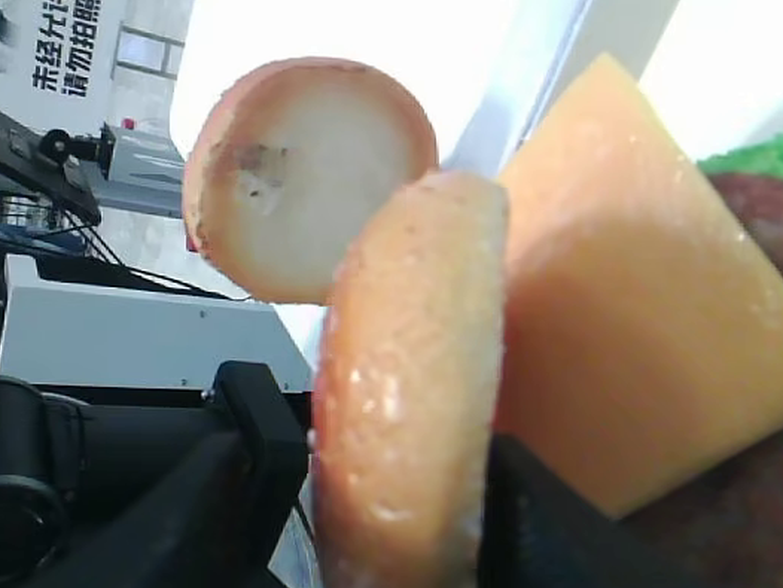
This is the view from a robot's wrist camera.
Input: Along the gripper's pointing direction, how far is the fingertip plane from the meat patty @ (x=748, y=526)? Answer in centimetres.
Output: Approx. 0.7 cm
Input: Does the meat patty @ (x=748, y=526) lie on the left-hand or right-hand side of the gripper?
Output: Right
